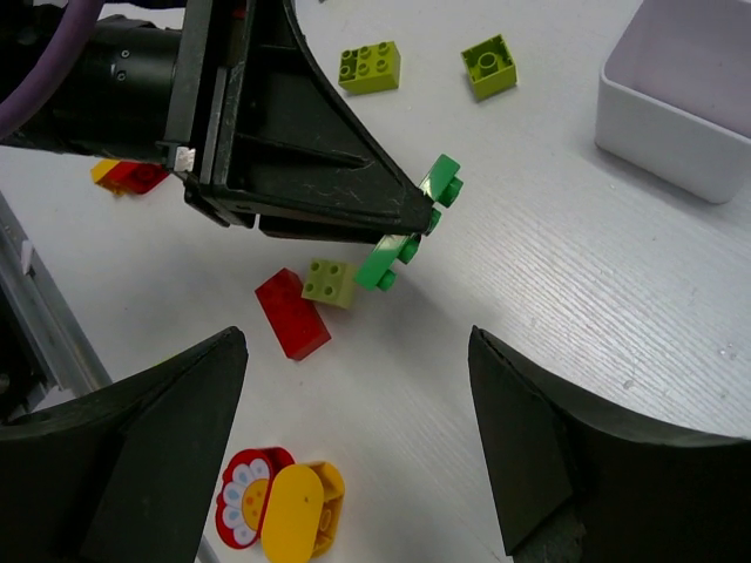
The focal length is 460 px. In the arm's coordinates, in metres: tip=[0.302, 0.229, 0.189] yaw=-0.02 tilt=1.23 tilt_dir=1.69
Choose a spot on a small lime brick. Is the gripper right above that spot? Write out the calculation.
Small lime brick: pixel (330, 284)
Where the gripper would land: (458, 390)
Gap right in the image ≈ -0.085 m
Gap up in the image ≈ 0.075 m
Image right, in the arm's axes = (cos(yaw), sin(yaw)) = (cos(-0.02), sin(-0.02)) = (1.000, -0.020)
Image up, in the arm's axes = (-sin(yaw), cos(yaw)) = (0.020, 1.000)
Move = gap right × image right + gap up × image up = -0.085 × (1.000, -0.020) + 0.075 × (0.020, 1.000) = (-0.084, 0.077) m
Target = tip + move = (0.302, 0.229) + (-0.084, 0.077) = (0.218, 0.306) m
Distance to move = √((-0.084)² + 0.077²) = 0.114 m
Lined up (within 0.02 m)? 0.114 ≥ 0.02, so no
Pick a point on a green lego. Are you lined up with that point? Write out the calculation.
Green lego: pixel (369, 69)
Where the gripper would land: (458, 390)
Gap right in the image ≈ -0.055 m
Gap up in the image ≈ 0.254 m
Image right, in the arm's axes = (cos(yaw), sin(yaw)) = (cos(-0.02), sin(-0.02)) = (1.000, -0.020)
Image up, in the arm's axes = (-sin(yaw), cos(yaw)) = (0.020, 1.000)
Move = gap right × image right + gap up × image up = -0.055 × (1.000, -0.020) + 0.254 × (0.020, 1.000) = (-0.050, 0.255) m
Target = tip + move = (0.302, 0.229) + (-0.050, 0.255) = (0.252, 0.484) m
Distance to move = √((-0.050)² + 0.255²) = 0.260 m
Lined up (within 0.02 m)? 0.260 ≥ 0.02, so no
